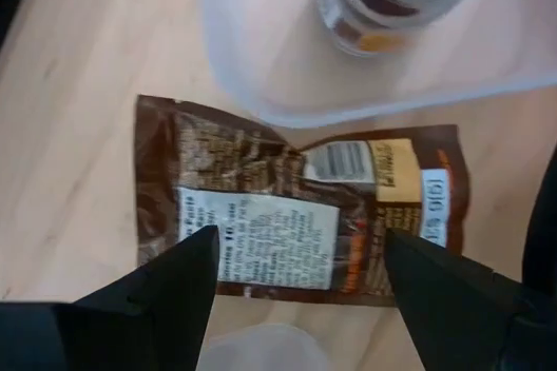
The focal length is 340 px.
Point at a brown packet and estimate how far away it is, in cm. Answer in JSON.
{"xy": [303, 219], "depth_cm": 12.6}
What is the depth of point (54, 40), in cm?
13.5
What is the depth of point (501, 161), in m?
0.14
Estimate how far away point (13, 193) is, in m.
0.14
